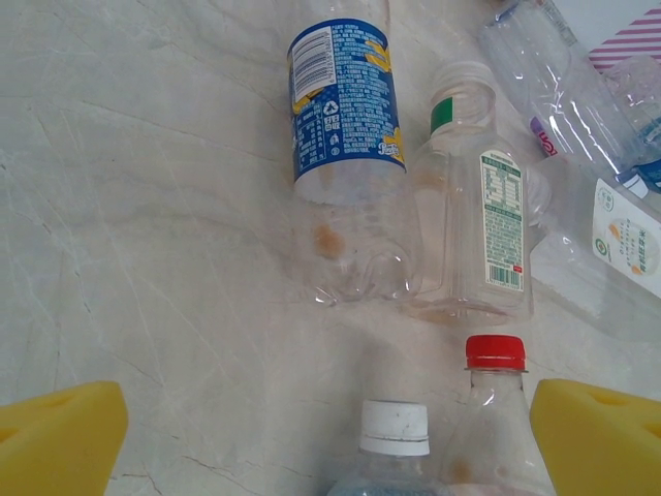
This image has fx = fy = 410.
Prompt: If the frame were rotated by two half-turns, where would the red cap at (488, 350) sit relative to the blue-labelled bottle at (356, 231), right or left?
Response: Right.

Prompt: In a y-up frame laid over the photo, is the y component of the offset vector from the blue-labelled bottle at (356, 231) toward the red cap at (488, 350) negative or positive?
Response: Negative.

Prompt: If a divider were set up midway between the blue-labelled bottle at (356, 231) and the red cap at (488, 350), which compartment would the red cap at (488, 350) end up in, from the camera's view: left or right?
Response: Right.

